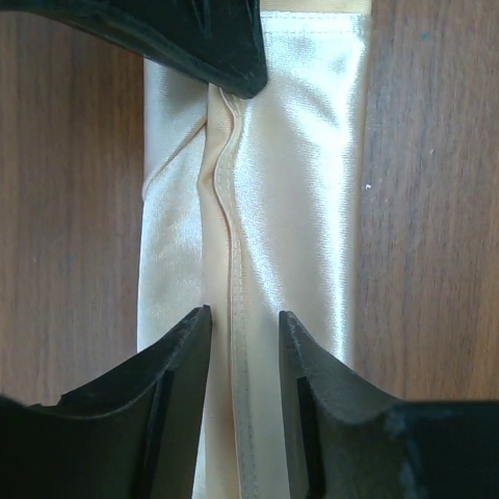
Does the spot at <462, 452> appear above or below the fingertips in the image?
below
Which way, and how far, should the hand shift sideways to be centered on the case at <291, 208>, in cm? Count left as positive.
-1.8
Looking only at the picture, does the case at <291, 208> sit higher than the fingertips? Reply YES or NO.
YES
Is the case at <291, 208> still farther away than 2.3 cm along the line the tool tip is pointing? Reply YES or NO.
YES
